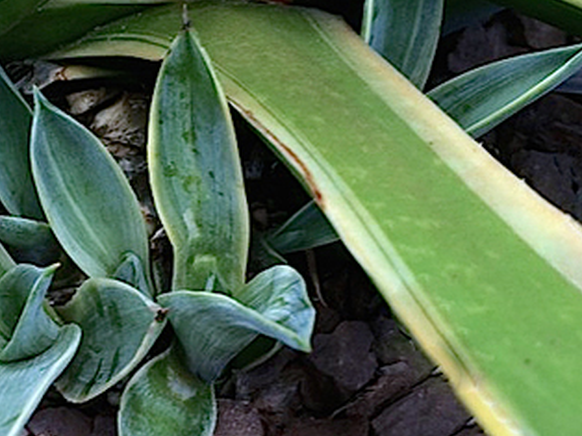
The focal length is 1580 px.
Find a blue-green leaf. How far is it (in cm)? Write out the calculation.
Pixel: (197, 171)
Edges: (180, 32), (212, 281)
Apparent span = sqrt((212 - 180)**2 + (281 - 32)**2) = 251 px
Actual span ~ 10.5 cm
Distance from the camera = focal length * actual span / apparent span = 1580 * 10.5 / 251 = 66.1 cm
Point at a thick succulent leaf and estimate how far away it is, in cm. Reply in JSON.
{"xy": [466, 112], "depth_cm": 69.6}
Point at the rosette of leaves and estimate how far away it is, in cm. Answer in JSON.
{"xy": [8, 305], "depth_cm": 64.7}
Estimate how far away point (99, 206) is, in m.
0.669
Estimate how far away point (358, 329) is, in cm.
74.3
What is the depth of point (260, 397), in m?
0.731
